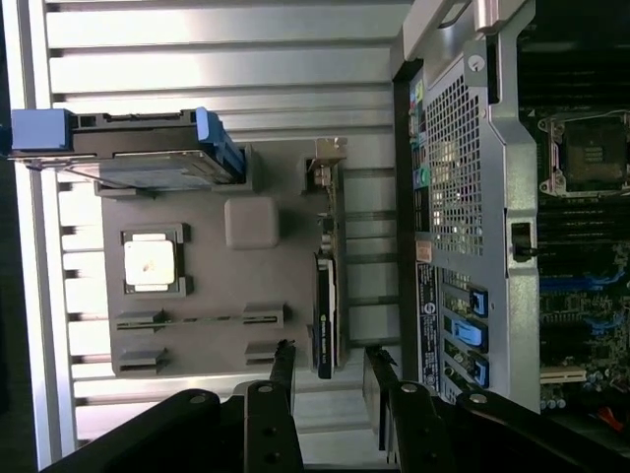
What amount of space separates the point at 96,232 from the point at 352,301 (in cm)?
24.4

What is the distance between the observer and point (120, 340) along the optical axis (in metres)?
0.347

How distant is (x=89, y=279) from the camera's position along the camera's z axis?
354mm

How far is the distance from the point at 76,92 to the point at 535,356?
413 millimetres

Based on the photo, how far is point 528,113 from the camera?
1.124ft

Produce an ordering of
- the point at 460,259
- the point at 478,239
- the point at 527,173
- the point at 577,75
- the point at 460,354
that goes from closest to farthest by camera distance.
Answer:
the point at 527,173, the point at 478,239, the point at 460,259, the point at 460,354, the point at 577,75

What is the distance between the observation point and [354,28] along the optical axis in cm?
35.3

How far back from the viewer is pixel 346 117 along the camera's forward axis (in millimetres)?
357

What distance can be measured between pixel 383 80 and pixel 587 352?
31.3 cm

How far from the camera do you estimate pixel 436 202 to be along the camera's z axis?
11.50 inches

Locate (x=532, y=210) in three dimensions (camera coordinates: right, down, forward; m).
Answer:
(0.110, -0.015, 0.194)

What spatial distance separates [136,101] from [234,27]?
0.113 meters

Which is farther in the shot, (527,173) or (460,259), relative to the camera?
(460,259)

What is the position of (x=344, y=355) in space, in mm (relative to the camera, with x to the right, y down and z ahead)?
(26, 99, 335)

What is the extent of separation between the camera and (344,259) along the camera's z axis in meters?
0.361

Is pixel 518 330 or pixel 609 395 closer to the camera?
pixel 518 330

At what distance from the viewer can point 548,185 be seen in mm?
345

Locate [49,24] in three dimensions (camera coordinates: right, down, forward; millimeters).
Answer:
(-239, -196, 346)

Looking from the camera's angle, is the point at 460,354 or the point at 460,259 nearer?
the point at 460,259

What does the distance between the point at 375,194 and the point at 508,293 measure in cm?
18.4

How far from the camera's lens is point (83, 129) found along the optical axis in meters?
0.198

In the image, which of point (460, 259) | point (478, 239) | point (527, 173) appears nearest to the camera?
point (527, 173)

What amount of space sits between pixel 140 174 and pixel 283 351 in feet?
0.556
